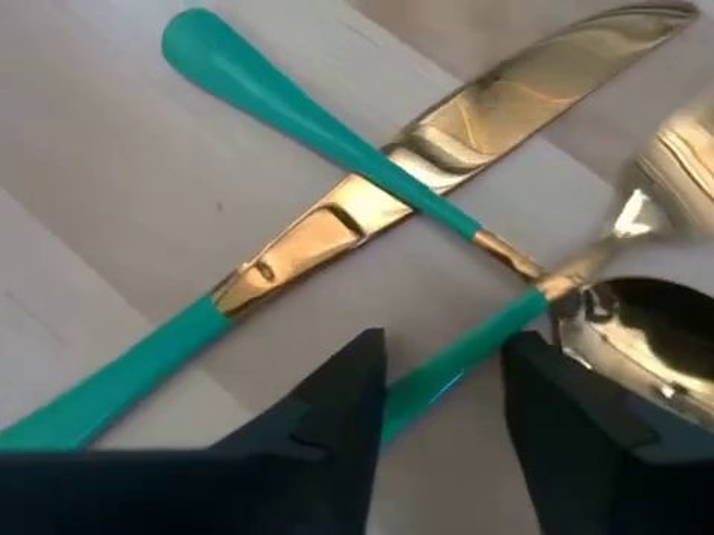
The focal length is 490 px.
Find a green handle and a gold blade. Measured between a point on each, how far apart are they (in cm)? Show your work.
Green handle: at (66, 424), depth ≈ 9.5 cm
Gold blade: at (496, 112), depth ≈ 10.1 cm
Gap in the image plane ≈ 10.7 cm
Depth gap = 10.1 - 9.5 = 0.6 cm
Distance = sqrt(gap in the image plane^2 + depth gap^2) = sqrt(10.7^2 + 0.6^2) = 10.7 cm
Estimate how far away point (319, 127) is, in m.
0.100
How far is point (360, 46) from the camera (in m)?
0.105
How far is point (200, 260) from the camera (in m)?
0.101
